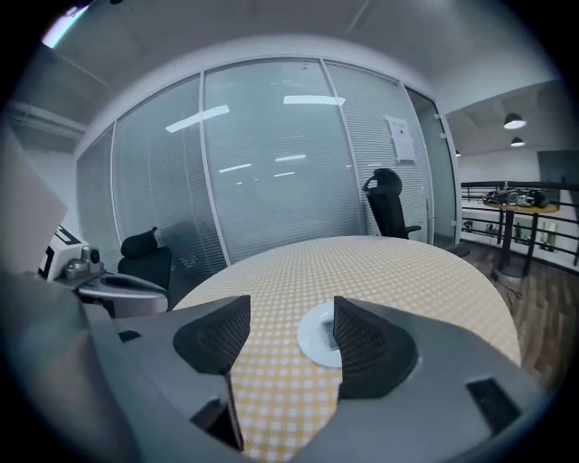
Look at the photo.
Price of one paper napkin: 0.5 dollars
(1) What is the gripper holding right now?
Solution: Nothing, it looks empty.
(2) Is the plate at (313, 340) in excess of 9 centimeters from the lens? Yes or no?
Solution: yes
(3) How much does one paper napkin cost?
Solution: 0.5 dollars
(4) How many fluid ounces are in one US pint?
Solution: There are 16 US fluid ounces in one US pint.
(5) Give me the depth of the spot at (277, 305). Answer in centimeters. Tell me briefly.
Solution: 33.0 centimeters from the camera.
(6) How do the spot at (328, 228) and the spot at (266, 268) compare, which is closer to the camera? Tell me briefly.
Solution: The spot at (266, 268) is closer to the camera.
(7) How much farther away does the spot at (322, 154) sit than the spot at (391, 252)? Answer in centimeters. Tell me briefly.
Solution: Roughly 45.7 centimeters.
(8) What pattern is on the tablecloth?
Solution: It has a yellow and white checked pattern.
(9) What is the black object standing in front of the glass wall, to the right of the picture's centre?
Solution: It is a black office chair.
